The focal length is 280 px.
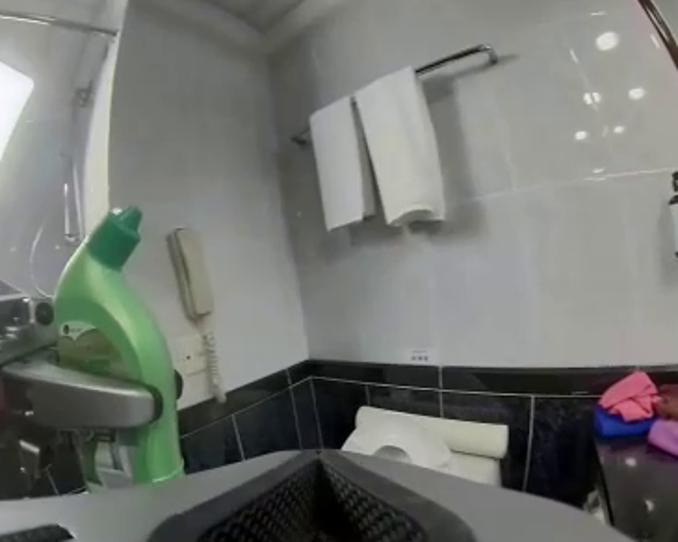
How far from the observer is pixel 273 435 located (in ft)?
2.490

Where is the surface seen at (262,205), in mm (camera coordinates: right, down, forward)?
(-245, -218, 887)

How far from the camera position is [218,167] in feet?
2.503

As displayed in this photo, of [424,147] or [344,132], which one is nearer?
[424,147]

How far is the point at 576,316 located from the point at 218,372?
0.837 m

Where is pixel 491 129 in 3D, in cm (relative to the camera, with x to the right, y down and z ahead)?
(36.0, -34.2, 60.0)

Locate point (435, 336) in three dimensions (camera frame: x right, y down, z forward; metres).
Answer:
(0.251, 0.167, 0.693)

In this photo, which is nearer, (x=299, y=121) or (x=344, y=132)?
(x=344, y=132)

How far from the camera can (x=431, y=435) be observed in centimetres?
48.7

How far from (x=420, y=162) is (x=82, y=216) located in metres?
1.040

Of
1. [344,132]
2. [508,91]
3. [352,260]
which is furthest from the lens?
[352,260]

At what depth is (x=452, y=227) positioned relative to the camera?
2.182 ft

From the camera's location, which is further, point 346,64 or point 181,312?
point 346,64

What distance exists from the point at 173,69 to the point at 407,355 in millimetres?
1069

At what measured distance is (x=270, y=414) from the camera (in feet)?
2.505

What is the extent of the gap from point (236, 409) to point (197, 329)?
250mm

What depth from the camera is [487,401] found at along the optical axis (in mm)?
611

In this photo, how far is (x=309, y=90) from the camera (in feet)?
2.945

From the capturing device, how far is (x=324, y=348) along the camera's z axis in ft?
2.959

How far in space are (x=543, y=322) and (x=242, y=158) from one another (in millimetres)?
941

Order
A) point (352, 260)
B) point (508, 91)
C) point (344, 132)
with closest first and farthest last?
point (508, 91)
point (344, 132)
point (352, 260)

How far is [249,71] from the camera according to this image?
921 millimetres

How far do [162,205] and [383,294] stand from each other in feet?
2.040
